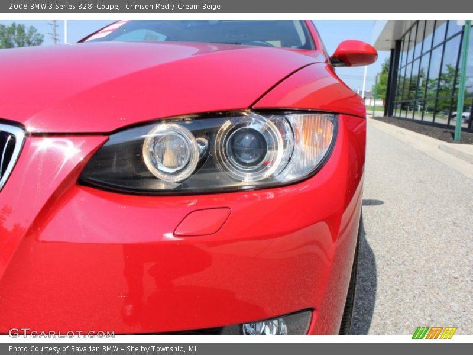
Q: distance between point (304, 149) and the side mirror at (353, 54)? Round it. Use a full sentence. The straight-line distance between point (304, 149) and the side mirror at (353, 54) is 1.1 meters.
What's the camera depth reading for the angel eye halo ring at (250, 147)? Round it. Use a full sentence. In camera coordinates, the angel eye halo ring at (250, 147) has a depth of 1.3 meters.
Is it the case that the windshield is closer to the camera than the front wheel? nope
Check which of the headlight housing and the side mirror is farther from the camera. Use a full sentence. Of the headlight housing and the side mirror, the one farther from the camera is the side mirror.
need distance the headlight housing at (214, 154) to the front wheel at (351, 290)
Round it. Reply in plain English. Straight-line distance, the headlight housing at (214, 154) to the front wheel at (351, 290): 0.6 meters.
